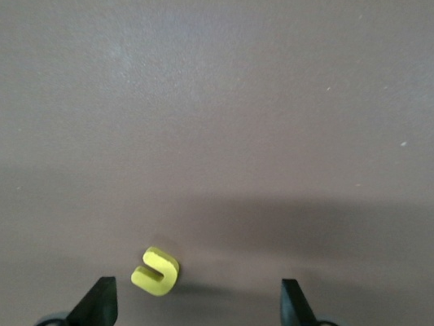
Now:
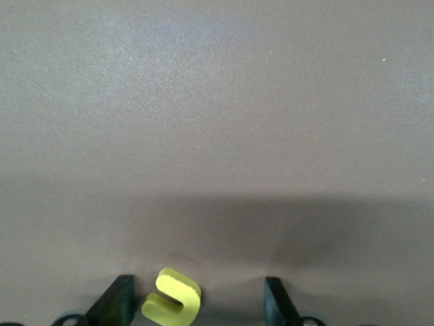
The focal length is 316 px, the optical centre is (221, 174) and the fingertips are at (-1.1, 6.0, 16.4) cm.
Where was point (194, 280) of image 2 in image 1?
[174, 257]
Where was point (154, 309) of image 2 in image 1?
[141, 278]
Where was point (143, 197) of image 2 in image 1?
[135, 190]
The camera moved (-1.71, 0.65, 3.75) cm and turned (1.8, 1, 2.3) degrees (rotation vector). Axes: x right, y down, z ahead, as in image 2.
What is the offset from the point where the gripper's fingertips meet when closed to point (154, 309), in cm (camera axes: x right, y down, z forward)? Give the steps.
Same point in image 1: (141, 278)
Lens distortion: small
Without the rotation = (141, 278) rotated by (-1.8, -1, -2.3) degrees = (139, 293)
Shift in y = 293 − 309 = -16 px
Pixels from centre = 293 − 174 = 119 px
Depth = (focal length × move down − pixels from centre × move ahead) / shift = (316 × 0.65 − 119 × 3.75) / (-16) = (205.4 − 446.25) / (-16) = -240.85 / (-16) = 15.1 cm
Right of the camera = (x − centre x) × depth / focal length = (154 − 221) × 15.1 / 316 = -3.2 cm
Down from the camera = (y − centre y) × depth / focal length = (309 − 174) × 15.1 / 316 = 6.5 cm
Offset = (right, down, depth) − fingertips = (-3.2, 6.5, 15.1) − (-1.1, 6.0, 16.4) = (-2.1, 0.5, -1.3) cm
Would the fingertips close on that exact spot? maybe
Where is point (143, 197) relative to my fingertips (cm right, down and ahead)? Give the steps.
Same point in image 1: (135, 190)
Lens distortion: small
Without the rotation = (135, 190) rotated by (-1.8, -1, -2.3) degrees = (130, 204)
Shift in x = 130 − 143 = -13 px
Pixels from centre = 130 − 221 = -91 px
Depth = (focal length × move right − pixels from centre × move ahead) / shift = (316 × (-1.71) − (-91) × 3.75) / (-13) = (-540.36 − (-341.25)) / (-13) = -199.11 / (-13) = 15.3 cm
Right of the camera = (x − centre x) × depth / focal length = (143 − 221) × 15.3 / 316 = -3.8 cm
Down from the camera = (y − centre y) × depth / focal length = (197 − 174) × 15.3 / 316 = 1.1 cm
Offset = (right, down, depth) − fingertips = (-3.8, 1.1, 15.3) − (-1.1, 6.0, 16.4) = (-2.7, -4.9, -1.1) cm
Would the fingertips close on that exact spot? no
